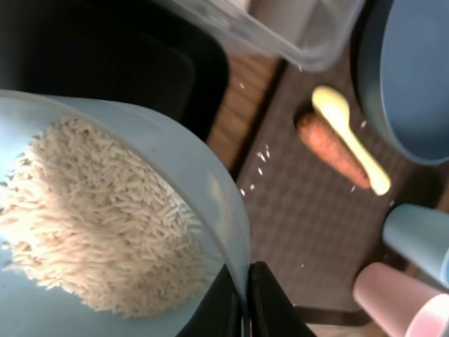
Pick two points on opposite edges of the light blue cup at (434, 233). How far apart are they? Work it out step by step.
Actual size: about 6.7 cm
Endpoints: (425, 270), (441, 211)
Size in pixels = sqrt((441 - 425)^2 + (270 - 211)^2) = 61 px
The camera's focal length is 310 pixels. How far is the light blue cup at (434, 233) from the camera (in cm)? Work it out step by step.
Distance from the camera = focal length * actual size / size in pixels = 310 * 6.7 / 61 = 34.0 cm
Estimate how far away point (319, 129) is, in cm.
26.0
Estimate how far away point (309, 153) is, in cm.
29.4
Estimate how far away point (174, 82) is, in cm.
21.8
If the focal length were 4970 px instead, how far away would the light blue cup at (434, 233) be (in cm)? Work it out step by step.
Distance from the camera = focal length * actual size / size in pixels = 4970 * 6.7 / 61 = 545.9 cm
